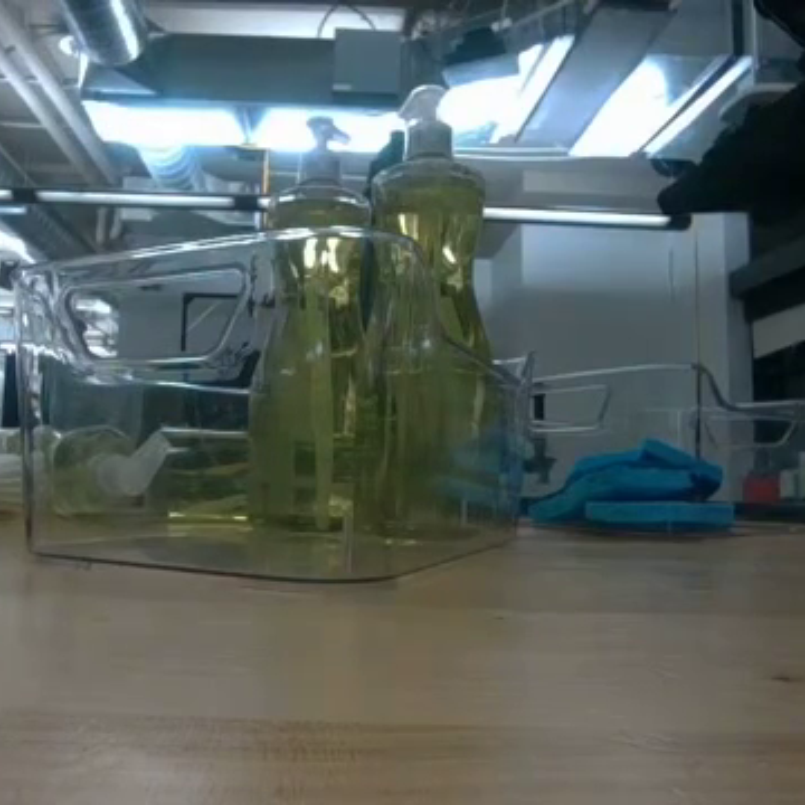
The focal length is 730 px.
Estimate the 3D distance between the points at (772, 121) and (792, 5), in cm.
9.7
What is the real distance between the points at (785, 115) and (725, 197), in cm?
6.9
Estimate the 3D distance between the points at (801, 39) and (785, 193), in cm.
7.5
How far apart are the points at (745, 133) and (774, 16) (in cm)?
10.8
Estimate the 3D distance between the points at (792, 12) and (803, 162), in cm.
10.5
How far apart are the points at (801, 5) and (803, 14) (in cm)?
0.5
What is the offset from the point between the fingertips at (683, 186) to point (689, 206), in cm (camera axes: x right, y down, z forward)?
1.6, 0.3, 2.5
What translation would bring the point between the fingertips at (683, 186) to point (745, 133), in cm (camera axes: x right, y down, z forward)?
1.0, -1.3, -3.5
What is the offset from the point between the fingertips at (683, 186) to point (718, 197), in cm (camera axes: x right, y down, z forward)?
3.1, -0.2, 2.6
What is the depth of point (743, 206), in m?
0.37
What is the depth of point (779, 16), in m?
0.37
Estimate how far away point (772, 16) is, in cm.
36.7
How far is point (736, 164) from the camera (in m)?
0.31
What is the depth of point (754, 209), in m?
0.37
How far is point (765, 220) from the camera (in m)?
0.42
